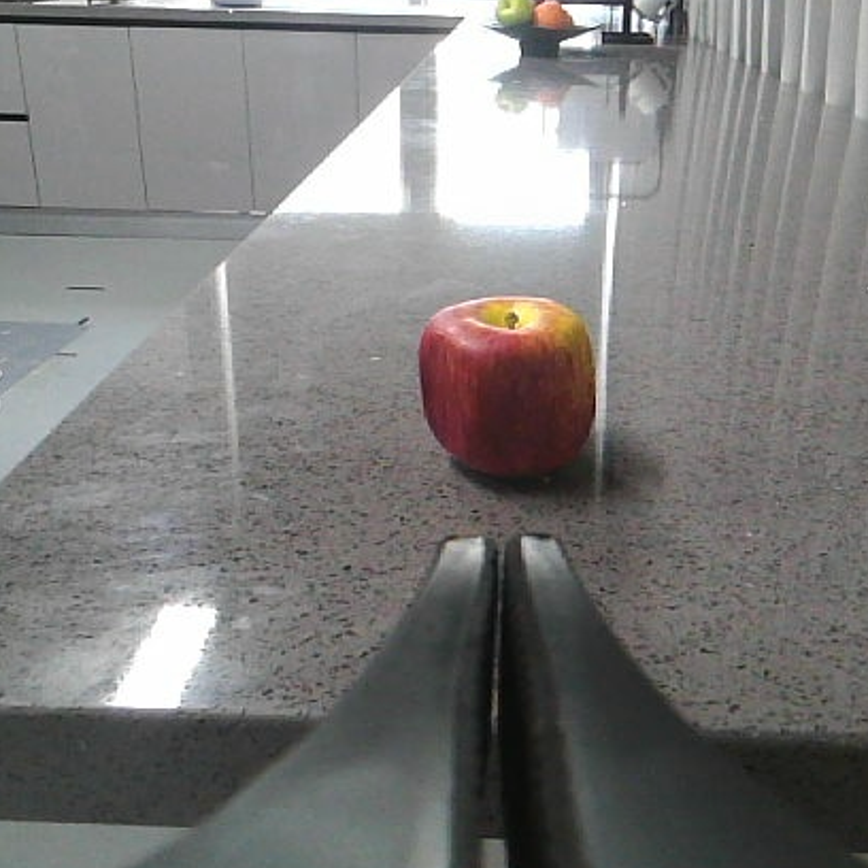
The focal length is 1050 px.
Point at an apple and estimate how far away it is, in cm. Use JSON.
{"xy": [507, 362], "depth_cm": 39.0}
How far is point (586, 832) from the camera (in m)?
0.07
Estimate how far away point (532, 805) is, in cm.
7.8
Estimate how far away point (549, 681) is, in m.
0.09
